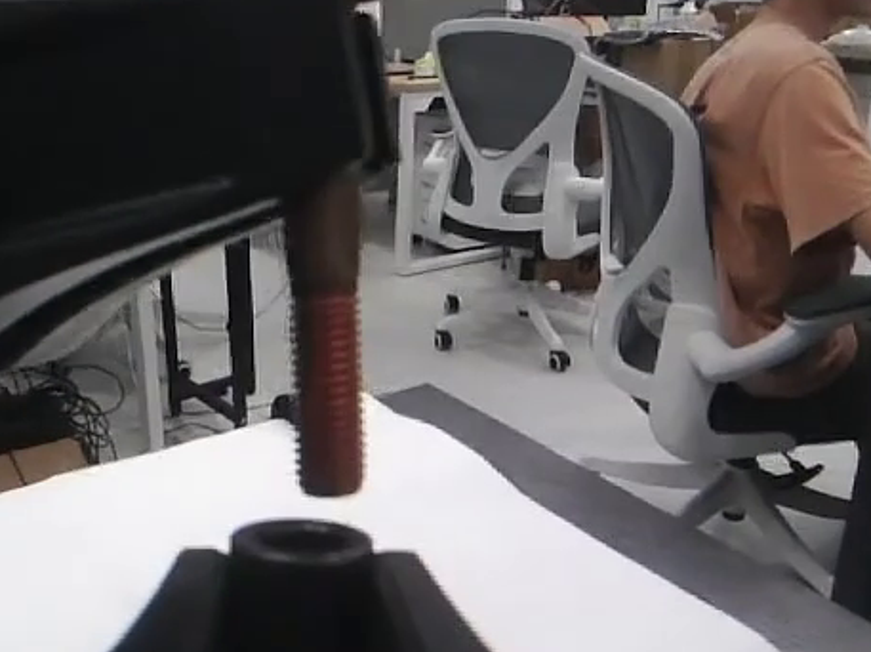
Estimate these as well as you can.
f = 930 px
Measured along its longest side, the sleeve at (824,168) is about 0.22 m.
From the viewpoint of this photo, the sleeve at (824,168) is 1.25 m away.
